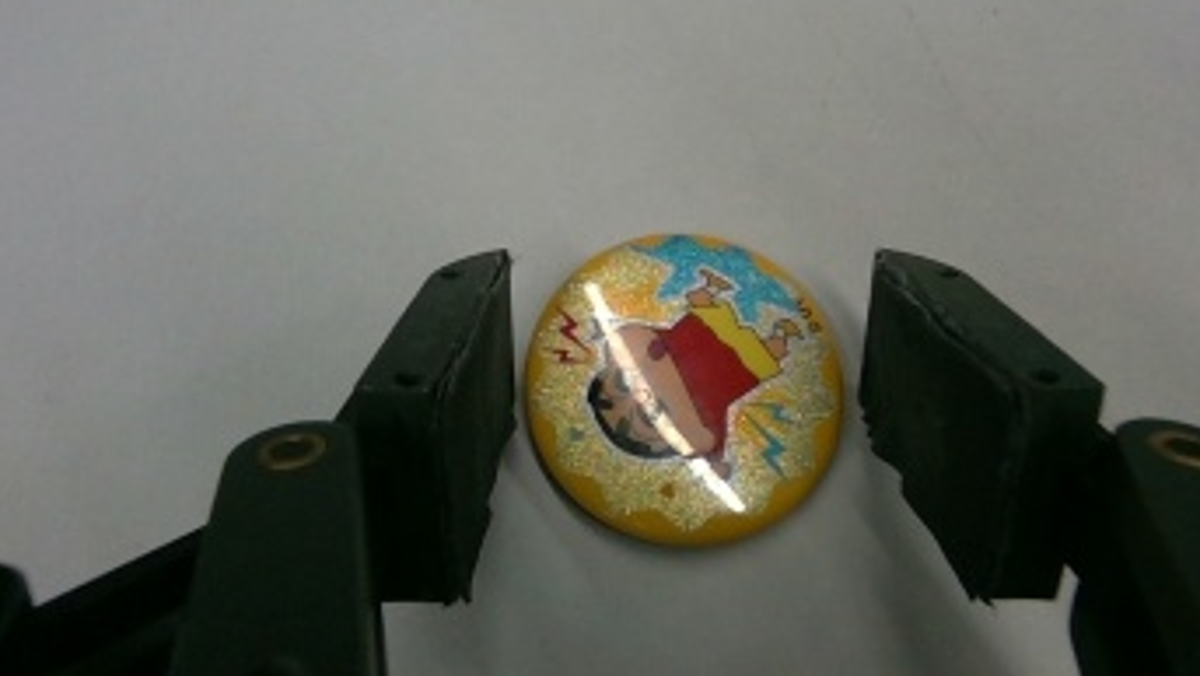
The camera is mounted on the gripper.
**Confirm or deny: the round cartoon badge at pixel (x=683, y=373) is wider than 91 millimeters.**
No

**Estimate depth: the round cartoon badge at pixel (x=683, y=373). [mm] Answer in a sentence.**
It's 105 millimeters away.

